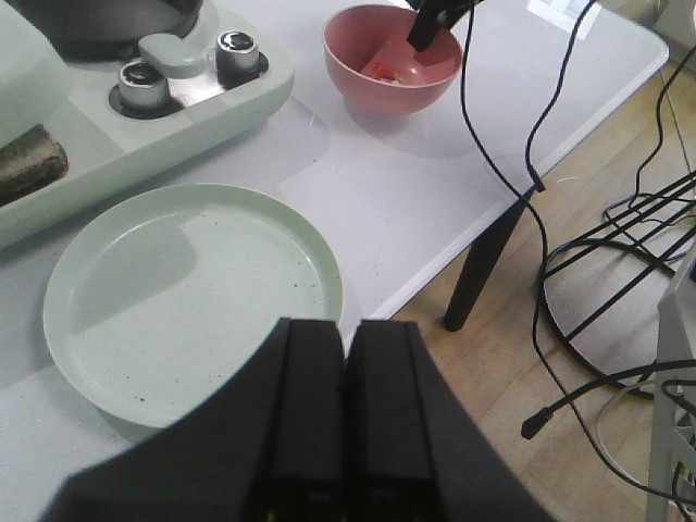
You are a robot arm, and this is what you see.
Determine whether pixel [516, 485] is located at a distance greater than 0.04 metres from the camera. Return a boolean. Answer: True
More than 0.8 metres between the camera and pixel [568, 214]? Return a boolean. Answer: True
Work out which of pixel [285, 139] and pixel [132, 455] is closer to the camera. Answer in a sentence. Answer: Between pixel [132, 455] and pixel [285, 139], the nearer to the camera turns out to be pixel [132, 455].
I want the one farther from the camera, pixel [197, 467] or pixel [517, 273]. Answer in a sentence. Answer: Of pixel [197, 467] and pixel [517, 273], the camera is farther from pixel [517, 273].
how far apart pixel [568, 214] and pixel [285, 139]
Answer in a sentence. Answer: The distance from pixel [568, 214] to pixel [285, 139] is 1.403 metres.
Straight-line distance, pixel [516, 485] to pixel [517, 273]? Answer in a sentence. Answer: Between pixel [516, 485] and pixel [517, 273], the distance is 1.493 metres.
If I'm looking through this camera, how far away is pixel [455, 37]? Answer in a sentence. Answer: Pixel [455, 37] is at a depth of 0.522 metres.
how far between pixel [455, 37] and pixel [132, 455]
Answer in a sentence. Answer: Measured point to point, pixel [455, 37] and pixel [132, 455] are 0.522 metres apart.
